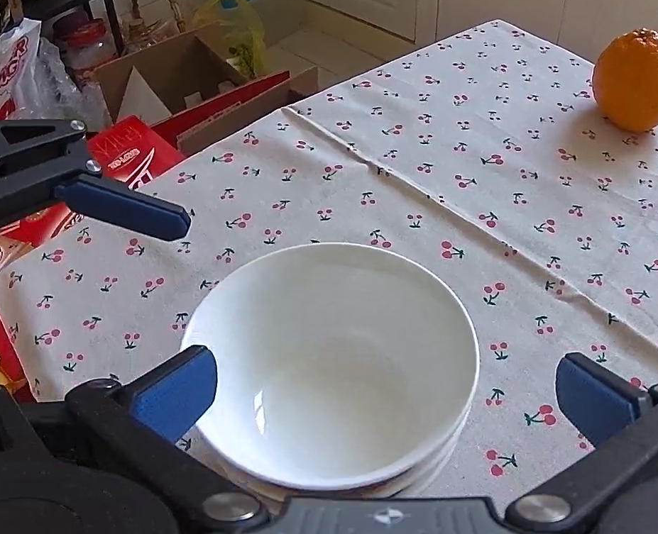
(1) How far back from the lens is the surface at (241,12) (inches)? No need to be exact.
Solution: 50
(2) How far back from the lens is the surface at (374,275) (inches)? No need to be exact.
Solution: 9
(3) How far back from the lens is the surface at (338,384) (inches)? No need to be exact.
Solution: 9
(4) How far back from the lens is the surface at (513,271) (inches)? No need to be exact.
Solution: 13
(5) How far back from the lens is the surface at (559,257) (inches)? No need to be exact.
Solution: 13
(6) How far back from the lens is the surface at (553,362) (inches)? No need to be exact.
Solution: 11
